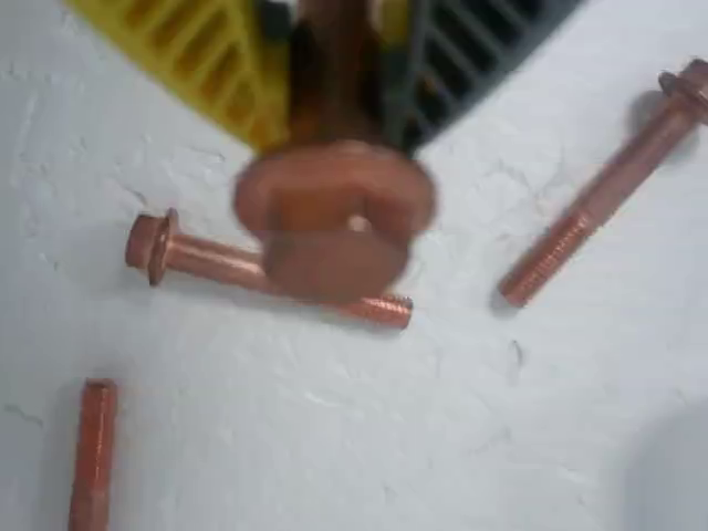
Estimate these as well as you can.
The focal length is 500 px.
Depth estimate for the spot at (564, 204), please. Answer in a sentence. The estimated depth of the spot at (564, 204) from the camera is 26.6 centimeters.
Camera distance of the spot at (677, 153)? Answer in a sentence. Relative to the camera, the spot at (677, 153) sits at a depth of 26.6 centimeters.
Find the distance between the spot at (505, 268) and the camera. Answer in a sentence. The spot at (505, 268) appears at a camera distance of 26.4 centimeters.
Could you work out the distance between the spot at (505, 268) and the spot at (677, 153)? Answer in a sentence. The actual distance between the spot at (505, 268) and the spot at (677, 153) is close to 11.0 centimeters.
